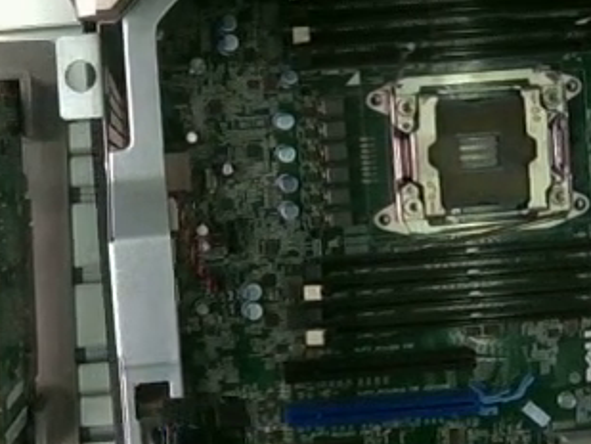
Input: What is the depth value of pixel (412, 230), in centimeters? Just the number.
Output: 36.7
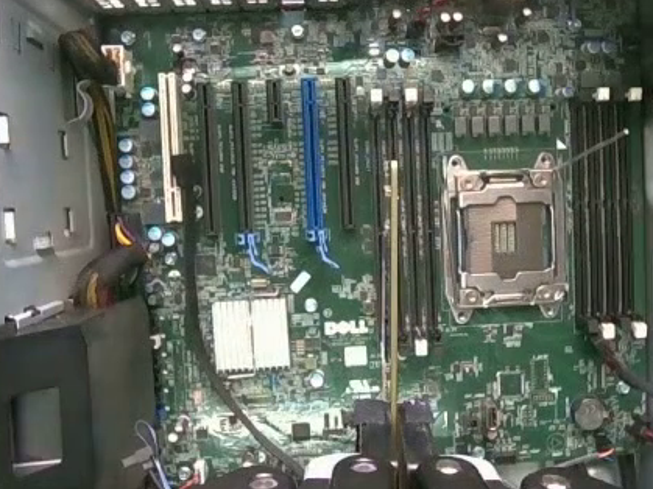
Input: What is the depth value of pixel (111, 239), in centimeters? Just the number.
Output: 35.9
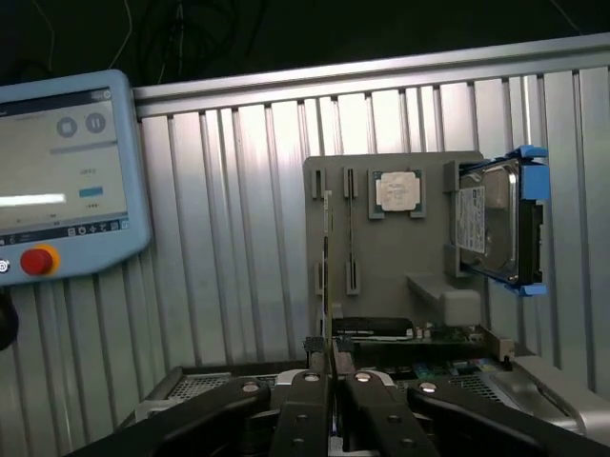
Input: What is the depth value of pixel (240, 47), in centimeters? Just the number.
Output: 124.5
